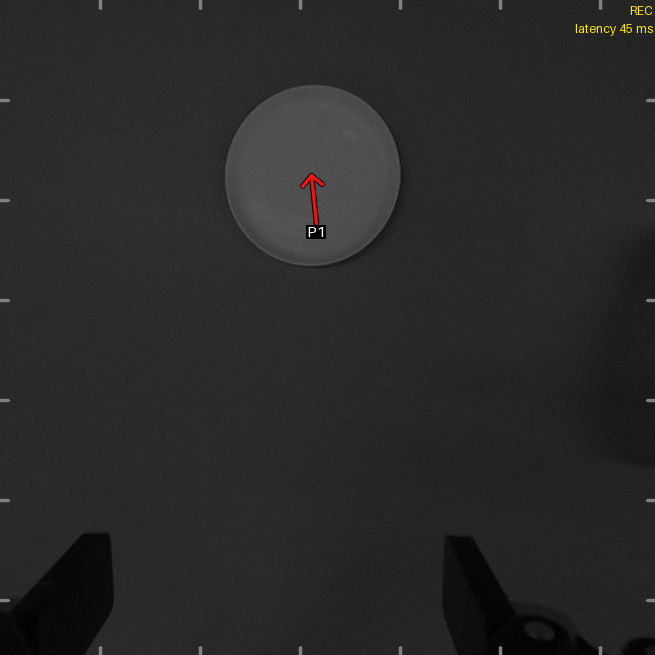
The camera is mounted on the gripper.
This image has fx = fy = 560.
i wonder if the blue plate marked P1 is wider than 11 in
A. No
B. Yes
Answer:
A
